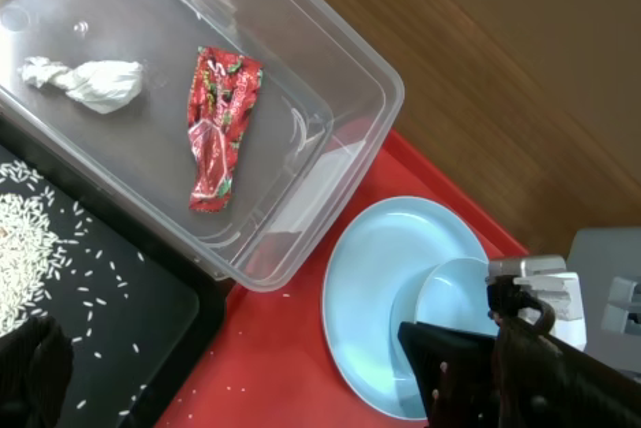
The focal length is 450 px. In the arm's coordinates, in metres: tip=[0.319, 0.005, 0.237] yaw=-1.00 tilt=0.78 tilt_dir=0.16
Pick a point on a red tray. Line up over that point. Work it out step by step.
Red tray: at (264, 382)
Spot straight below the gripper: (151, 305)
Offset right in the image ≈ 0.088 m
Offset up in the image ≈ -0.056 m
Image right, in the arm's axes = (cos(yaw), sin(yaw)) = (cos(-1.00), sin(-1.00)) = (0.540, -0.841)
Image up, in the arm's axes = (-sin(yaw), cos(yaw)) = (0.841, 0.540)
Move = offset right × image right + offset up × image up = 0.088 × (0.540, -0.841) + (-0.056) × (0.841, 0.540) = (0.000, -0.104) m
Target = tip + move = (0.319, 0.005) + (0.000, -0.104) = (0.319, -0.099) m
Length of the move = √(0.000² + (-0.104)²) = 0.104 m
Lined up already (within 0.02 m)? 0.104 ≥ 0.02, so no
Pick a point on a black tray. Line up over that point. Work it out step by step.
Black tray: at (167, 319)
Spot straight below the gripper: (151, 305)
Offset right in the image ≈ 0.012 m
Offset up in the image ≈ -0.010 m
Image right, in the arm's axes = (cos(yaw), sin(yaw)) = (cos(-1.00), sin(-1.00)) = (0.540, -0.841)
Image up, in the arm's axes = (-sin(yaw), cos(yaw)) = (0.841, 0.540)
Move = offset right × image right + offset up × image up = 0.012 × (0.540, -0.841) + (-0.010) × (0.841, 0.540) = (-0.002, -0.015) m
Target = tip + move = (0.319, 0.005) + (-0.002, -0.015) = (0.317, -0.010) m
Length of the move = √((-0.002)² + (-0.015)²) = 0.015 m
Lined up already (within 0.02 m)? 0.015 < 0.02, so yes
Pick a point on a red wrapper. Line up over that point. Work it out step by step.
Red wrapper: at (228, 77)
Spot straight below the gripper: (151, 305)
Offset right in the image ≈ 0.045 m
Offset up in the image ≈ 0.180 m
Image right, in the arm's axes = (cos(yaw), sin(yaw)) = (cos(-1.00), sin(-1.00)) = (0.540, -0.841)
Image up, in the arm's axes = (-sin(yaw), cos(yaw)) = (0.841, 0.540)
Move = offset right × image right + offset up × image up = 0.045 × (0.540, -0.841) + 0.180 × (0.841, 0.540) = (0.176, 0.059) m
Target = tip + move = (0.319, 0.005) + (0.176, 0.059) = (0.495, 0.064) m
Length of the move = √(0.176² + 0.059²) = 0.186 m
Lined up already (within 0.02 m)? 0.186 ≥ 0.02, so no
